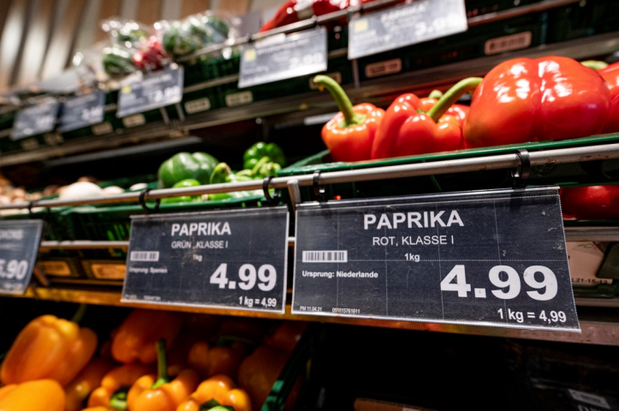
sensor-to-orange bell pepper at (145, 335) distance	36.4 centimeters.
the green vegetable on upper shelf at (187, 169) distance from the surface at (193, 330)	18.4 centimeters.
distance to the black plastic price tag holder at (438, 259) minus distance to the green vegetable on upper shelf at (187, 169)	-21.6 centimeters.
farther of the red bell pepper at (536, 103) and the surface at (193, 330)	The surface at (193, 330).
